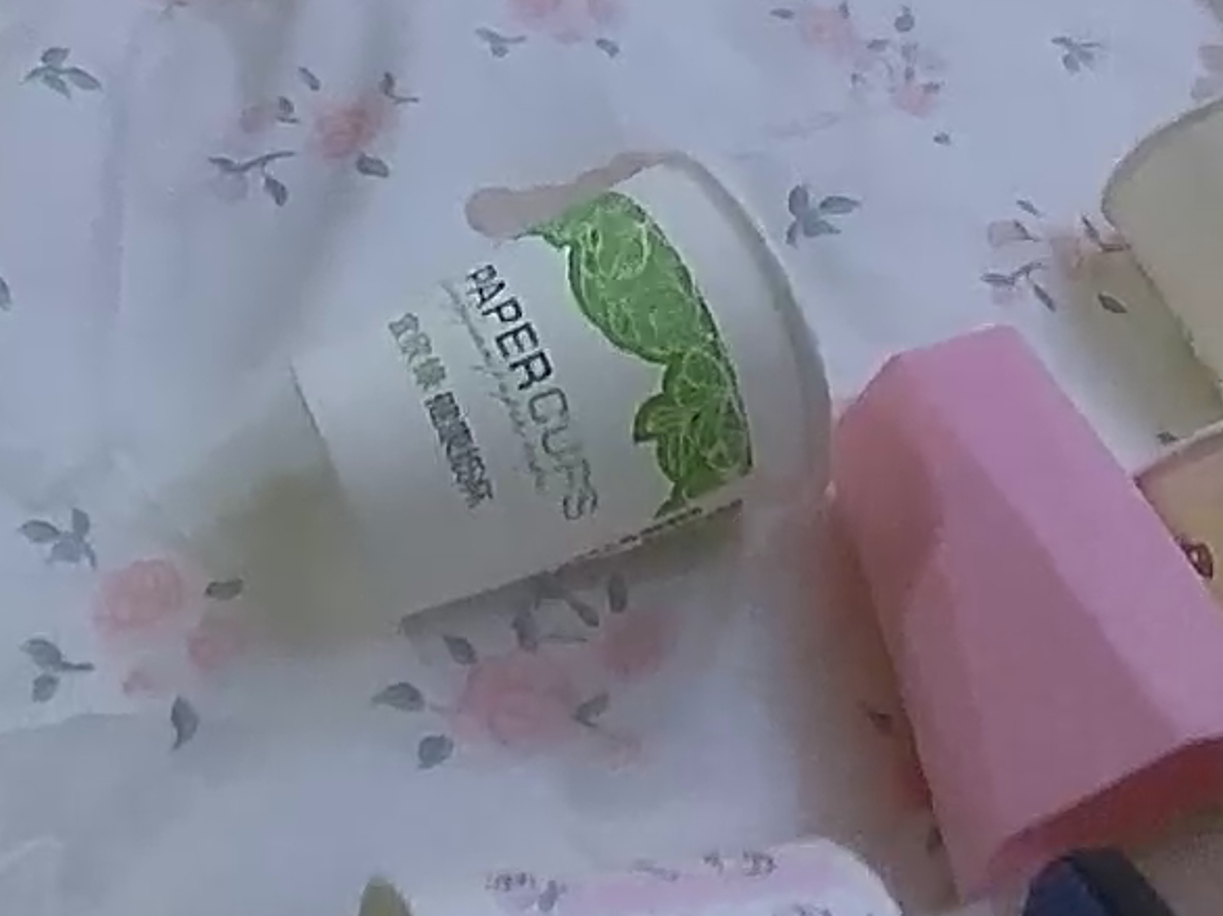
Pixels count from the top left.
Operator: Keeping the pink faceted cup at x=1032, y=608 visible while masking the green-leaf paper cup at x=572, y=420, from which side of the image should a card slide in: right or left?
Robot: Left.
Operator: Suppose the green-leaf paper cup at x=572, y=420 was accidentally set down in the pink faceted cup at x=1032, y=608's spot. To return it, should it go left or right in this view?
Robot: Left.
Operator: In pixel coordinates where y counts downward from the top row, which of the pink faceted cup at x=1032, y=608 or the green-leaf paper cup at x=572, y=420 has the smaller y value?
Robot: The green-leaf paper cup.
